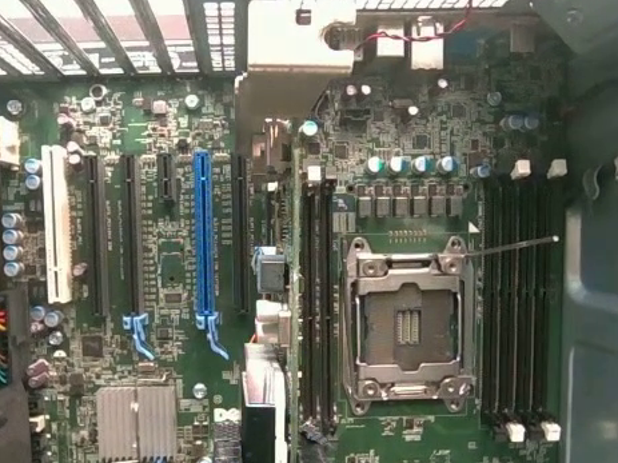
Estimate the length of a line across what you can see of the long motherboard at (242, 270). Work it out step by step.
Physical span ≈ 31.5 cm
Endpoints: (11, 266), (561, 277)
Span in pixels = √((561 - 11)² + (277 - 266)²) = 550 px
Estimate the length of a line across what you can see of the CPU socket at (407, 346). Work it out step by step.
Physical span ≈ 8.4 cm
Endpoints: (407, 253), (408, 398)
Span in pixels = √((408 - 407)² + (398 - 253)²) = 145 px
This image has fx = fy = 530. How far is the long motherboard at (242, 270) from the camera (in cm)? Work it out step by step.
Distance = focal length × physical span / span in pixels = 530 × 31.5 / 550 = 30.4 cm
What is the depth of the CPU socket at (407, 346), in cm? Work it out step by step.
Distance = focal length × physical span / span in pixels = 530 × 8.4 / 145 = 30.7 cm
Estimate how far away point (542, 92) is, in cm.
29.4
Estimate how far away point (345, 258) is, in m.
0.29
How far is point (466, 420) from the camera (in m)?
0.31
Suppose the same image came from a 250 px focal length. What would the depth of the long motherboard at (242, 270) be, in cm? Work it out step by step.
Distance = focal length × physical span / span in pixels = 250 × 31.5 / 550 = 14.3 cm
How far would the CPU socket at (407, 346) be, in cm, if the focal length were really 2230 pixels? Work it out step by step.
Distance = focal length × physical span / span in pixels = 2230 × 8.4 / 145 = 129.2 cm
